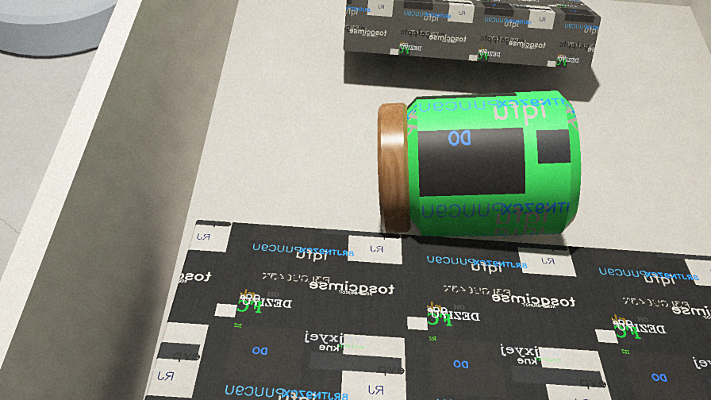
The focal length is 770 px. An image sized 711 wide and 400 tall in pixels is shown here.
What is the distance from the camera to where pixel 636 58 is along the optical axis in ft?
1.991

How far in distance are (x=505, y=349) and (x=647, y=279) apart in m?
0.093

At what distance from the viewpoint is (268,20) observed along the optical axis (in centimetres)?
60.8

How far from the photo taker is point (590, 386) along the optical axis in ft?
1.082

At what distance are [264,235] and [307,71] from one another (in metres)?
0.213

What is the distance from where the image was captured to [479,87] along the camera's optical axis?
1.872ft

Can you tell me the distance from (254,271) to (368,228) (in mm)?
120

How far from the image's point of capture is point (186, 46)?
43.5 centimetres

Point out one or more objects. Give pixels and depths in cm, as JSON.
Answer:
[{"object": "jar", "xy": [478, 164], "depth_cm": 36.9}]

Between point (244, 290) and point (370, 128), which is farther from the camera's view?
point (370, 128)

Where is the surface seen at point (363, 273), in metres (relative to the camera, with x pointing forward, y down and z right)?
(0.374, 0.036, 0.004)

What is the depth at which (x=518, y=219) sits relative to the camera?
38.1cm

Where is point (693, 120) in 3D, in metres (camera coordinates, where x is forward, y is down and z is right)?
(0.562, -0.058, 0.246)

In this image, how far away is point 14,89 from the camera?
540 mm

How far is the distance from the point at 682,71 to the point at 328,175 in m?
0.301

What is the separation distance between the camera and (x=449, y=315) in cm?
35.6

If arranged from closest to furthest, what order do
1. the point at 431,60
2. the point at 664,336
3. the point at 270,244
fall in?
the point at 664,336 → the point at 270,244 → the point at 431,60

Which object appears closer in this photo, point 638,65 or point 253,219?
point 253,219
